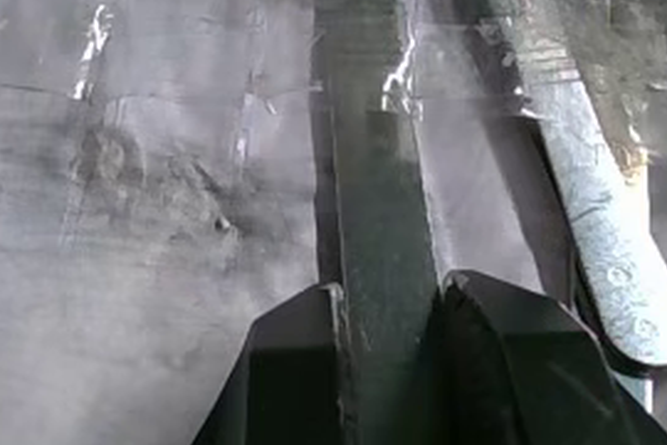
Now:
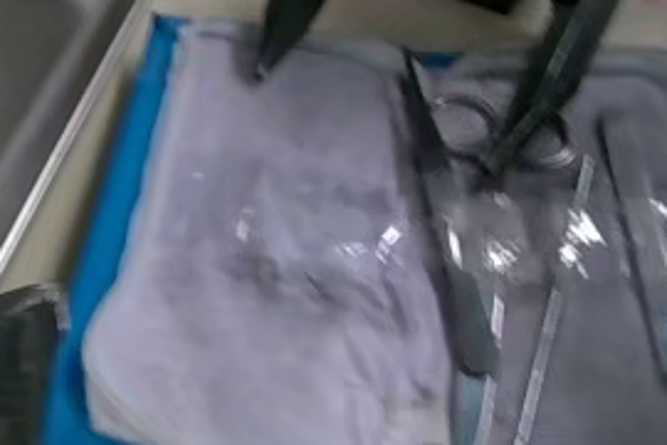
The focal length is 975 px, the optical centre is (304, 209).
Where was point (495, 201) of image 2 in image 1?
[606, 0]
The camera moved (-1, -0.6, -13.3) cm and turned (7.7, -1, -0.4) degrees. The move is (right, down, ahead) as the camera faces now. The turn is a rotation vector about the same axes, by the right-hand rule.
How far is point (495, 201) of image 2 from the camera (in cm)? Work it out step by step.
Same point in image 1: (606, 0)
Lens distortion: small
Without the rotation = (606, 0) rotated by (-7.7, 1, 0.4) degrees = (620, 135)
Shift in x = 620 − 495 = 125 px
Pixels from centre = 620 − 304 = 316 px
Depth = (focal length × move right − pixels from centre × move ahead) / shift = (975 × (-1) − 316 × (-13.3)) / 125 = (-975 − (-4202.8)) / 125 = 3227.8 / 125 = 25.8 cm
